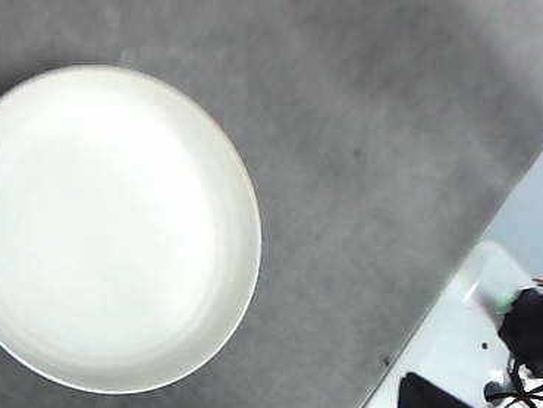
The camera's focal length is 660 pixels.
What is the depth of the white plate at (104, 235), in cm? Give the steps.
True size ≈ 20.5 cm
Opposite edges: (103, 66), (103, 392)
Apparent size = 392 - 66 = 326 px
Distance = focal length · true size / apparent size = 660 · 20.5 / 326 = 41.5 cm
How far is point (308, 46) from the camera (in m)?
0.530
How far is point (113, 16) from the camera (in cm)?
47.1
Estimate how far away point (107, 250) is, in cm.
42.9
